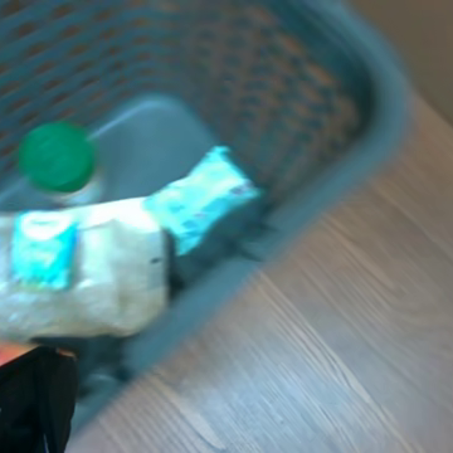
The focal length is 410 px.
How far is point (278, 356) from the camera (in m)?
0.480
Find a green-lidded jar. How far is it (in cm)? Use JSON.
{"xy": [57, 150], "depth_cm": 38.6}
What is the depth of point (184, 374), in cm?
45.7
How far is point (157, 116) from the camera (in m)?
0.506
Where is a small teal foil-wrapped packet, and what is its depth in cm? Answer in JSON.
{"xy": [189, 205], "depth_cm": 45.2}
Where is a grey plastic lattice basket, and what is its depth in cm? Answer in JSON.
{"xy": [267, 77], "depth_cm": 36.2}
